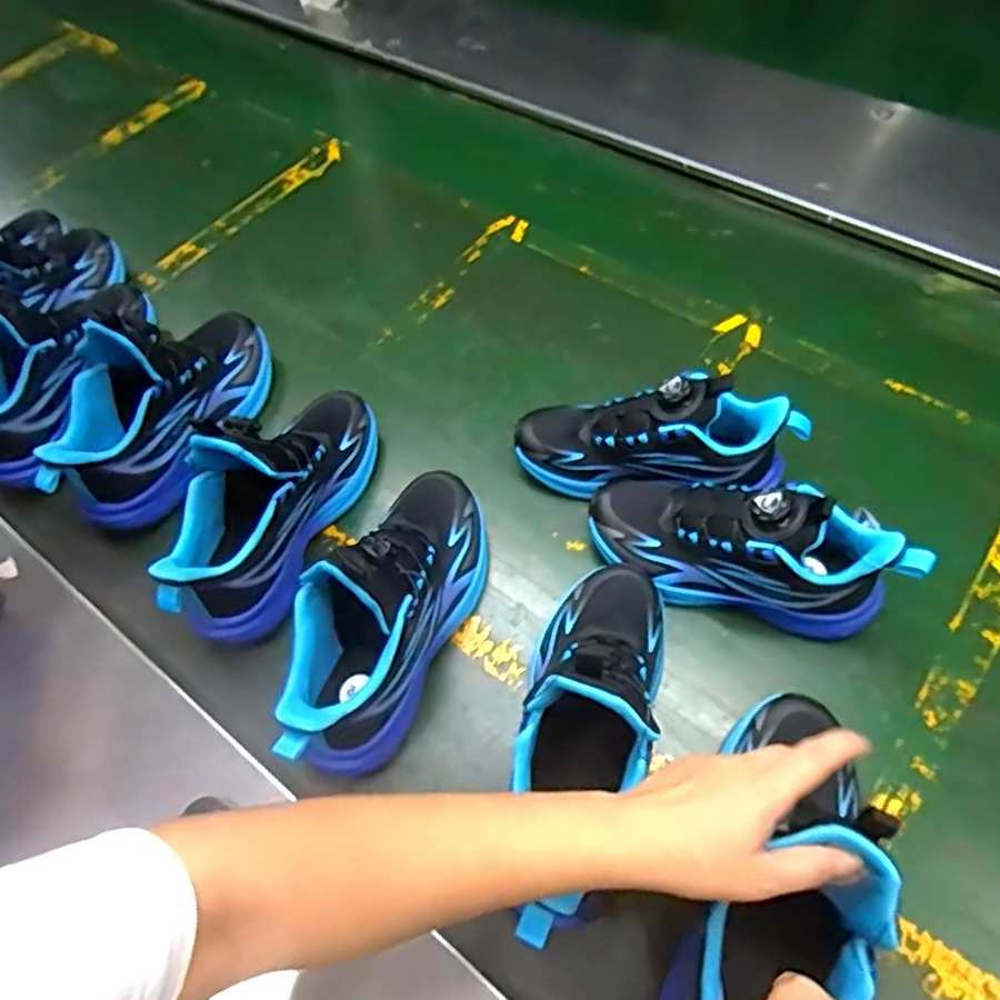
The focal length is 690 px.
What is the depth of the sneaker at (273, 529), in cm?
58.0
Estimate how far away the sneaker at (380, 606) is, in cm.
52.4
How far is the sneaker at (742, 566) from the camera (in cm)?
53.5
